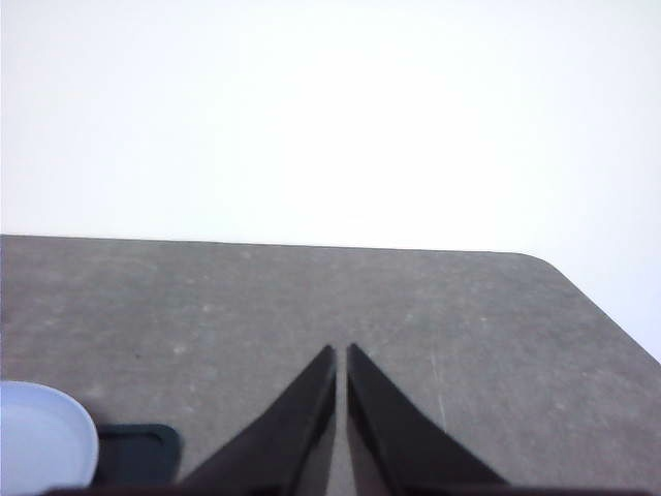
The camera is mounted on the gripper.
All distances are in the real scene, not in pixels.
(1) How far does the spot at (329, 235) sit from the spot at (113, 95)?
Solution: 36.9cm.
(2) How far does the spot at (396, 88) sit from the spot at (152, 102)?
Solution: 34.3cm.
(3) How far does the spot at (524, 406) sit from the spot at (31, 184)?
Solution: 70.8cm.
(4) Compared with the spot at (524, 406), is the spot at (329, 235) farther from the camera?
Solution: Yep.
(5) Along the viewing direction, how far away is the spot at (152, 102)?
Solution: 64.7cm.
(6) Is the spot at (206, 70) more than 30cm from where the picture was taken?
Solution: Yep.
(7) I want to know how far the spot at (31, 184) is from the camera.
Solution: 67.4cm.
